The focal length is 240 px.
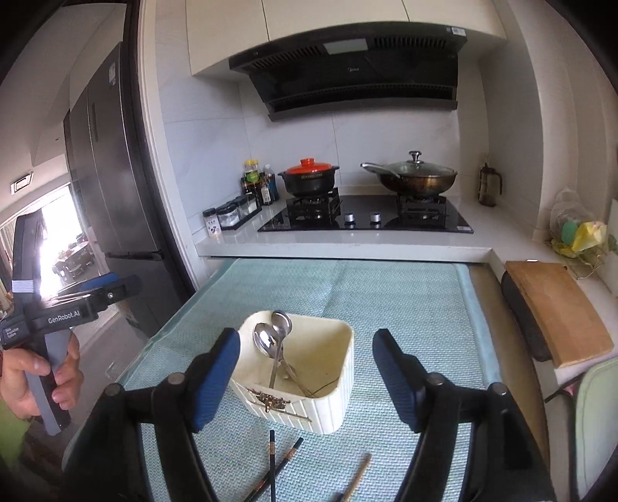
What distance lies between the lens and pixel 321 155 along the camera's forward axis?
1.114 meters

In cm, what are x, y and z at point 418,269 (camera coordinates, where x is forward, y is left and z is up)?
(59.9, -31.1, -0.6)

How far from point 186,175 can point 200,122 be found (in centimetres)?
26.8

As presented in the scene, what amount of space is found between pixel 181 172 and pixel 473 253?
103.6 centimetres

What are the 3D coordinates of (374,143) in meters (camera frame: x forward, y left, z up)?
(1.002, -0.334, 0.601)

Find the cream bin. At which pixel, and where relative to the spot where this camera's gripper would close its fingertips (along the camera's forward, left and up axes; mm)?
(309,401), offset (99, -3, -109)

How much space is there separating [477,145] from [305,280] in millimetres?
1057

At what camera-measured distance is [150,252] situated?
937 mm

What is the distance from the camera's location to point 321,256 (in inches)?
28.49

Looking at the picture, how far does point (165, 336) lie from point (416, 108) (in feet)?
4.318

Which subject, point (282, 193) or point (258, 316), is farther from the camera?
point (282, 193)

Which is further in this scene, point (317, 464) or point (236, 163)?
point (236, 163)

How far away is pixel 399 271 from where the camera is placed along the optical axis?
1.994ft

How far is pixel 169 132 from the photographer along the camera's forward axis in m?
0.678

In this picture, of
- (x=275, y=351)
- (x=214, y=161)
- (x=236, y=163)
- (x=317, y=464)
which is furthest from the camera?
(x=236, y=163)

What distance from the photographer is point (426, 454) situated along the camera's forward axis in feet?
0.149

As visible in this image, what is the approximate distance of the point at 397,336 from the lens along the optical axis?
16.97 inches

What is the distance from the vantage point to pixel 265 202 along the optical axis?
119.7cm
